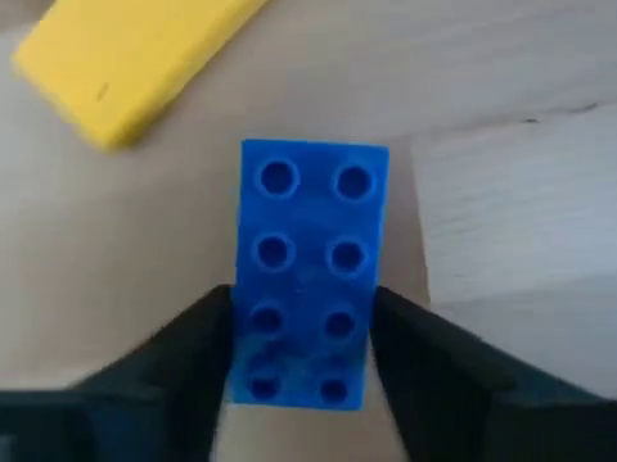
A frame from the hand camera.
the blue brick at [312, 184] size along longest axis ... 57 mm
true width of the blue brick at [312, 184] ... 30 mm
